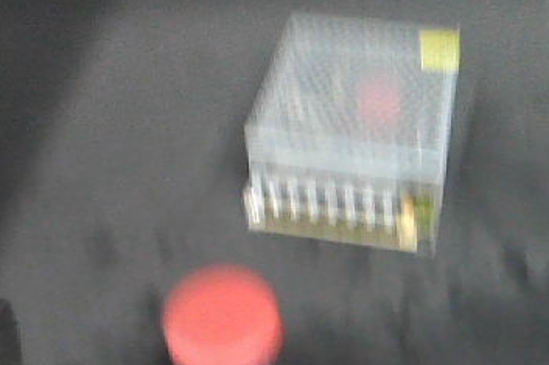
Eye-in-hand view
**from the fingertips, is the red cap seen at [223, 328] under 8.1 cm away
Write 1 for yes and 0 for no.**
0

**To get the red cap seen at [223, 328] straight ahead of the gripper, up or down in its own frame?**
down

